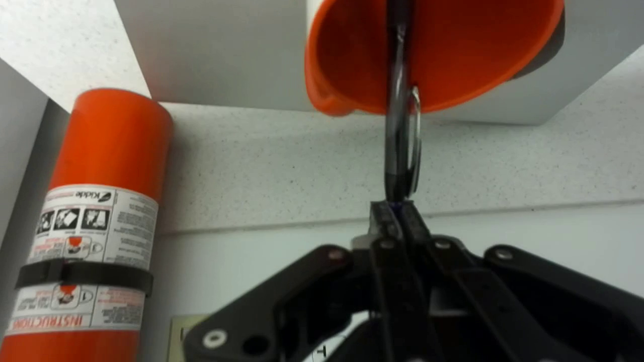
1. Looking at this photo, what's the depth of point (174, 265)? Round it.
Somewhere near 34 cm.
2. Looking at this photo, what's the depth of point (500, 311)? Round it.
Somewhere near 9 cm.
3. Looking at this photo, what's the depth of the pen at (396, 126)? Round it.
Somewhere near 15 cm.
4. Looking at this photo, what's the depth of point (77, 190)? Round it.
Somewhere near 27 cm.
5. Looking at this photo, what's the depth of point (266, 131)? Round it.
Somewhere near 38 cm.
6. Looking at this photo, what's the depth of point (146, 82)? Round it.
Somewhere near 28 cm.
